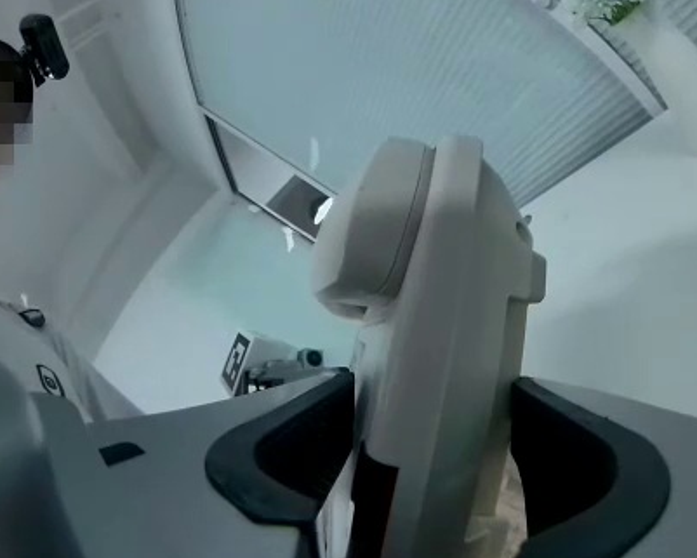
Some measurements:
Prompt: Work out which of pixel 378,70 and pixel 327,136 is closer to the camera.
Response: Pixel 378,70.

Prompt: How far from pixel 327,136 is pixel 642,261, in cm?
Response: About 101.0 cm.

Prompt: Find the real distance, not the image one, between pixel 630,82 and pixel 570,299. In cm, please.
Response: About 44.8 cm.

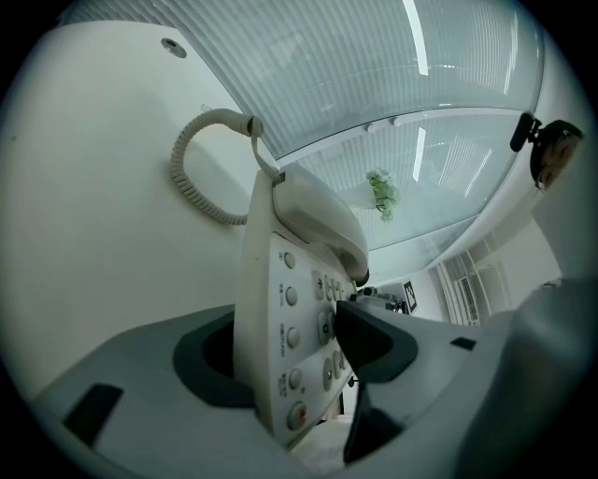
Prompt: Work out which of pixel 408,152 and pixel 306,123 is closer to the camera.
Response: Pixel 306,123.

Prompt: How far from pixel 204,303 is pixel 306,123, in cm?
Response: About 49.6 cm.

Prompt: Find the real distance, not the image one, between pixel 359,123 and pixel 391,213. In cm, please.
Response: About 31.5 cm.

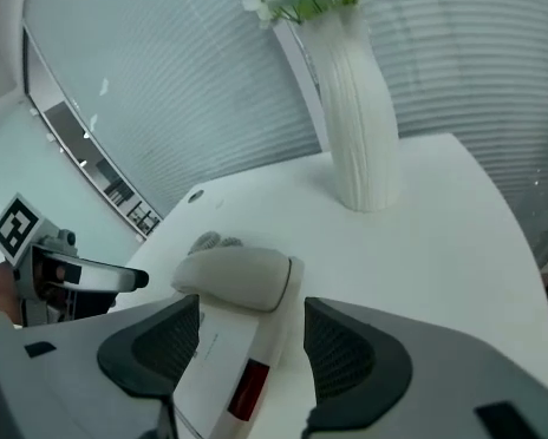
Prompt: Work out which of pixel 183,93 and pixel 294,325 is closer to the camera.
Response: Pixel 294,325.

Prompt: How far from pixel 294,325 is pixel 227,190, in cm?
Response: About 38.3 cm.

Prompt: Find the real distance, not the image one, between pixel 164,162 and pixel 203,51. In cm, please.
Response: About 47.3 cm.

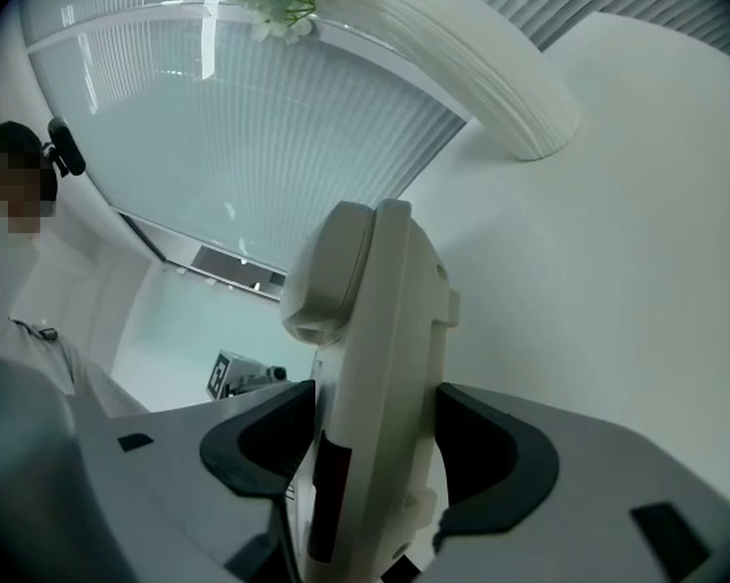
Prompt: Work out which of pixel 302,196 and pixel 270,362 is closer to the camera.
Response: Pixel 302,196.

Prompt: How far from pixel 536,342 is pixel 432,146, in cm?
Response: About 44.1 cm.

Prompt: Find the real distance, not the image one, between pixel 270,362 and pixel 533,188. In cm, please.
Response: About 203.5 cm.

